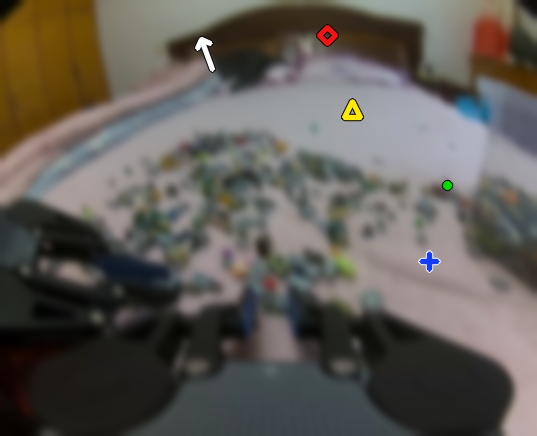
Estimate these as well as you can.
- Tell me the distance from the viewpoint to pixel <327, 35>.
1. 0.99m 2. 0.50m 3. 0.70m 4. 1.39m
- 4.
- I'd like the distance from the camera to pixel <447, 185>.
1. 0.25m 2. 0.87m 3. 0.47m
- 1.
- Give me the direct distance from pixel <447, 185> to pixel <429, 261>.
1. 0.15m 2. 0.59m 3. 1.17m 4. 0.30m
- 1.
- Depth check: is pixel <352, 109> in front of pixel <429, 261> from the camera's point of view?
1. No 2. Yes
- 1.
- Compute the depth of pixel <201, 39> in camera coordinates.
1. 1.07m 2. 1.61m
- 2.
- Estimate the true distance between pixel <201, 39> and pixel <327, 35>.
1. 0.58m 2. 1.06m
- 2.
